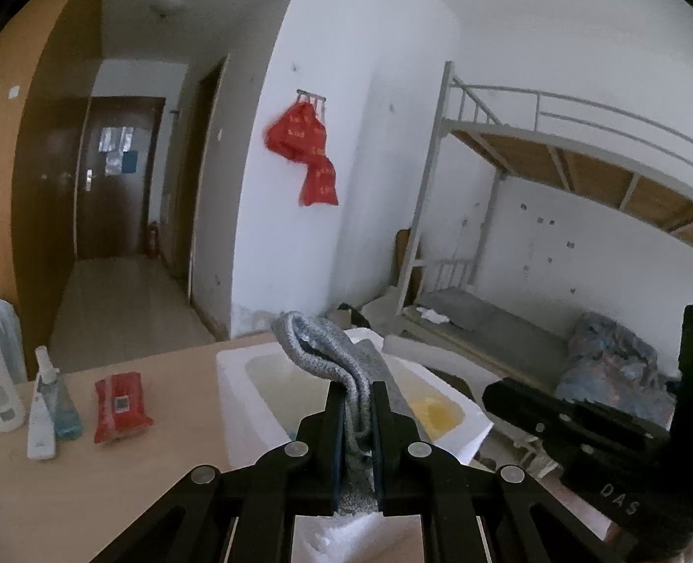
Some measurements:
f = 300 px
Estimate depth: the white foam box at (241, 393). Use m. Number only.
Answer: 0.199
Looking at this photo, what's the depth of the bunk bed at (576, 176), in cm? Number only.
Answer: 122.8
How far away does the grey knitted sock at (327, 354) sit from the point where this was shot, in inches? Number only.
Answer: 4.5
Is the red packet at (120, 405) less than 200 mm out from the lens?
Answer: No
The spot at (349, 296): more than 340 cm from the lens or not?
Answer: No
